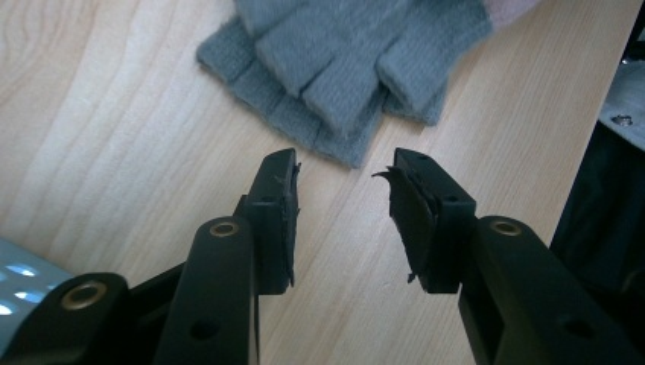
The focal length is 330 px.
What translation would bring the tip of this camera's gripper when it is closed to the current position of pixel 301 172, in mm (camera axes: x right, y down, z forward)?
(-15, 0, 51)

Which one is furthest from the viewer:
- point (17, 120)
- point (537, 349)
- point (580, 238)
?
point (580, 238)

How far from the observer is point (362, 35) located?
15.7 cm

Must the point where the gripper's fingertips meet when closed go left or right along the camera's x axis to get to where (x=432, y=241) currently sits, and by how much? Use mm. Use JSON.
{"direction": "right", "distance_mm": 22}

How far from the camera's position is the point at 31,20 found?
0.481 ft

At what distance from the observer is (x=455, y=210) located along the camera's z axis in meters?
0.078

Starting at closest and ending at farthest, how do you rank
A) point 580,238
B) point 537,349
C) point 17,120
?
point 537,349 < point 17,120 < point 580,238

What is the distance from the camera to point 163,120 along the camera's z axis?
0.151m

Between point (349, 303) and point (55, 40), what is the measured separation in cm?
17.9

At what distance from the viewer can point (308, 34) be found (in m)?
0.152

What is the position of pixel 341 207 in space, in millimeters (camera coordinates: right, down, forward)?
(9, 12, 160)

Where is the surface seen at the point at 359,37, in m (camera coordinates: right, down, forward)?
(0.018, -0.069, 0.157)

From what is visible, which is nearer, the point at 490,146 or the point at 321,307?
the point at 321,307

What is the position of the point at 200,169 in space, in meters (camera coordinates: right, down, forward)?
(-0.056, -0.006, 0.150)

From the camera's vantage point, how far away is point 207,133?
153 millimetres

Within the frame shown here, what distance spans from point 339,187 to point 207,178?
0.203ft

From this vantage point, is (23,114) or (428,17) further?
(428,17)

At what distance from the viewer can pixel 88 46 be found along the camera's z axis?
0.149 metres

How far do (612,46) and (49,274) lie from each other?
1.045 feet

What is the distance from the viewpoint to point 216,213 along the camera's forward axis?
5.87 inches

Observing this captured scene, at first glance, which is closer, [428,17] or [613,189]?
[428,17]

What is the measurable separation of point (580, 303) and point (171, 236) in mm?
142

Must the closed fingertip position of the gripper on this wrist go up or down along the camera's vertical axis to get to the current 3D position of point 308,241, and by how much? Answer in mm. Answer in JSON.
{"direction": "down", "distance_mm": 32}

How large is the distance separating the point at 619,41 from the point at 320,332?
0.253m

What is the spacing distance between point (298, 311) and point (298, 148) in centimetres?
7.6

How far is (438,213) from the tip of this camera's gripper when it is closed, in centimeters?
3.9

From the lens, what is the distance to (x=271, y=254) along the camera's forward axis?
0.258 feet
